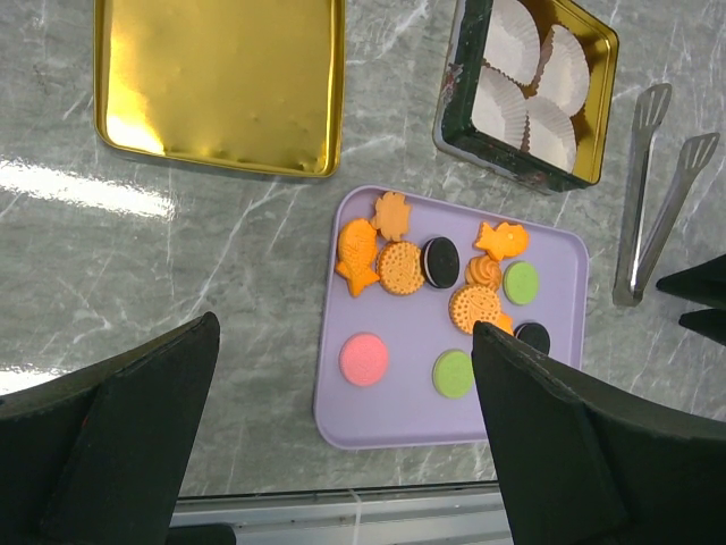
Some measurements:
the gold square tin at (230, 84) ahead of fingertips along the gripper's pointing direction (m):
0.241
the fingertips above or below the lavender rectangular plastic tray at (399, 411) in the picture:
above
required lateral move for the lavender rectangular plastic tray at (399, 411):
right
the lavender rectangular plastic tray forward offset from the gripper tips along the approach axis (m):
0.078
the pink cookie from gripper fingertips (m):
0.231
